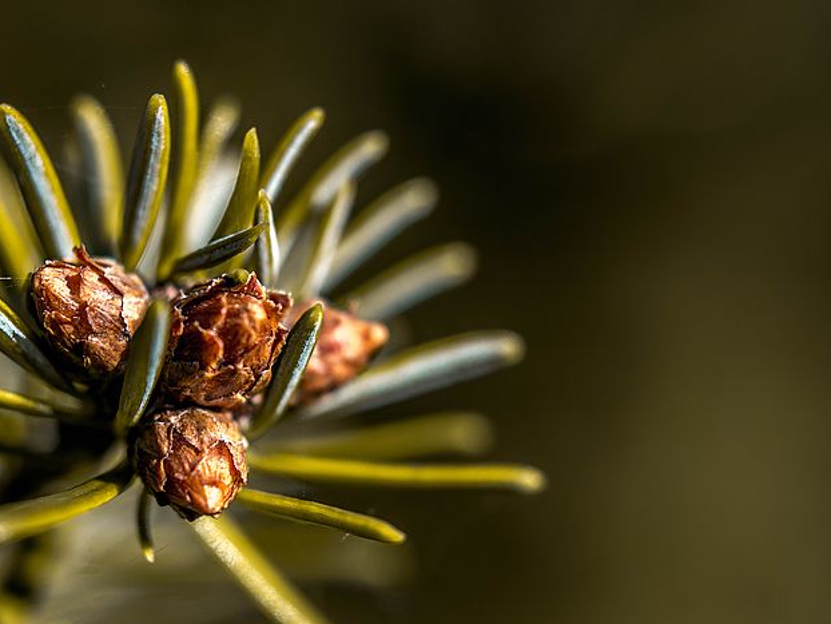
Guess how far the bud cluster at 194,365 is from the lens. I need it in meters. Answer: 0.063 meters.
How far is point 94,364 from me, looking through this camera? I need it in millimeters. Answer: 64 millimeters.
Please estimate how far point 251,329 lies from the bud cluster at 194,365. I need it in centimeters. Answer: 0.3 centimeters.
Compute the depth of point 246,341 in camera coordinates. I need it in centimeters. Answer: 6.2 centimeters.
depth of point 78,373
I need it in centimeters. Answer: 6.5 centimeters.
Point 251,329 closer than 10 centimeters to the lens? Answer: Yes.
